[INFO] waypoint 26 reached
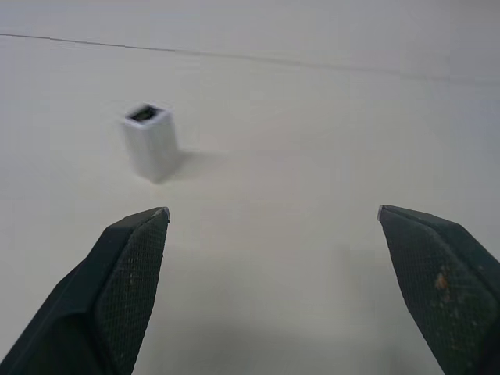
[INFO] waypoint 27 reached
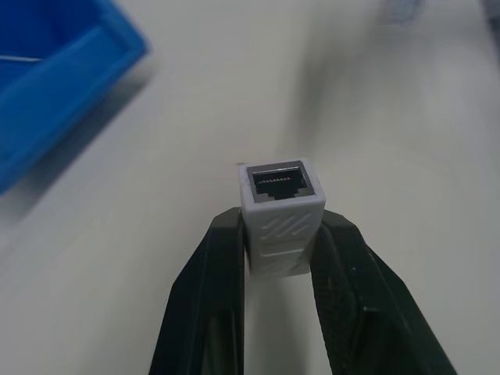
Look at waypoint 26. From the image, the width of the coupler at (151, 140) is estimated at 2.5 cm.
